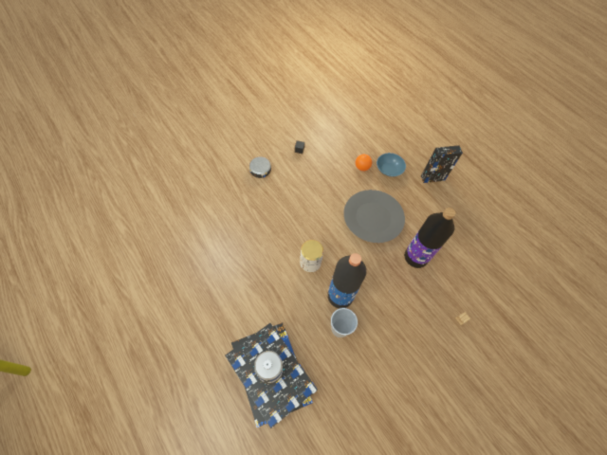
- Answer this for the image: the cup @ (343, 322) closer to the camera than the bottle @ (346, 281)? Yes or no?
- No
- ok so the point at (443, 137) and the point at (64, 198), which one is further away from the camera in this shot
- The point at (443, 137)
- Of the point at (272, 271) and the bowl @ (391, 164), which one is farther from the camera?
- The bowl @ (391, 164)
- If I'm looking through this camera, how far away is the point at (278, 335), in feet?
- Approx. 3.7 ft
- Find the distance between the bottle @ (346, 281) and the point at (249, 386). In feet, please.
- Approx. 1.4 ft
- In this picture, how far from the camera is the plate @ (374, 216), in feet?
- Approx. 4.6 ft
